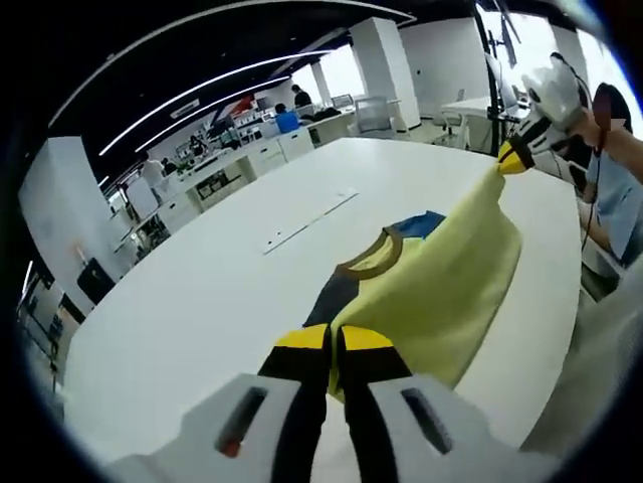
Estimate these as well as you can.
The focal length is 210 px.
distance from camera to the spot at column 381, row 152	788 millimeters
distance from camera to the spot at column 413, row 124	3924 millimeters
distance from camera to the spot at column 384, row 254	360 millimeters
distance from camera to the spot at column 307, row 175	789 millimeters
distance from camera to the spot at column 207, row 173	2023 millimeters
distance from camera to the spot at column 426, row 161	623 millimeters
